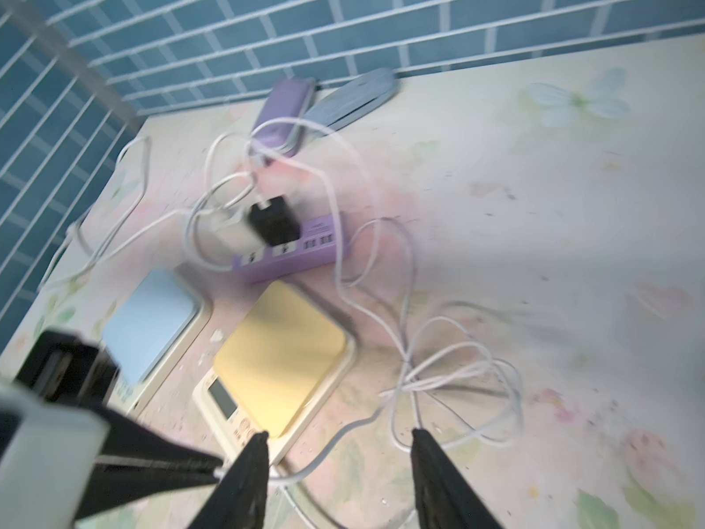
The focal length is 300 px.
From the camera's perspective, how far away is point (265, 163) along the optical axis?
1.719 feet

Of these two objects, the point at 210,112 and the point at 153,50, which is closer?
the point at 153,50

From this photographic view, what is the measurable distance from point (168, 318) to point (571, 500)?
0.466 metres

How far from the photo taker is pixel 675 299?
0.941 feet

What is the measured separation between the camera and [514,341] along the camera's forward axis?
30.3 cm

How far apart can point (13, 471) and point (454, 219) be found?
38.9 centimetres

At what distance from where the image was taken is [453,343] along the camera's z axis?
1.040ft

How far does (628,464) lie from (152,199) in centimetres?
76.5

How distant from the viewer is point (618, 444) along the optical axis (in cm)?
25.2

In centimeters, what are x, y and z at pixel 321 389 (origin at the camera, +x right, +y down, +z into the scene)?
(-3.4, 12.5, 31.0)

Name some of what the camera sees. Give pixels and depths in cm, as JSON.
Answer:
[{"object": "purple power strip", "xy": [294, 256], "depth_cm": 38.7}, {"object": "blue-topped scale", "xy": [153, 329], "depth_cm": 39.3}, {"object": "black charger", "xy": [274, 219], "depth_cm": 36.5}, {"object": "yellow-topped scale", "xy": [281, 352], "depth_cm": 32.6}]

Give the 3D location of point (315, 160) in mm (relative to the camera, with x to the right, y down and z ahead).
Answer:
(-63, -160, 498)

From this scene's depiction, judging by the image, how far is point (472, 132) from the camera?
0.433 m

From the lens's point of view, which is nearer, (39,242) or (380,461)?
(380,461)

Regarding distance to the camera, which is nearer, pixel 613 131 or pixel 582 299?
pixel 582 299

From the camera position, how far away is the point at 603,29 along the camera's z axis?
41.1 centimetres

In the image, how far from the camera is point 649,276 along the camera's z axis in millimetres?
301

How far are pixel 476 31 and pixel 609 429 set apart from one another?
481mm
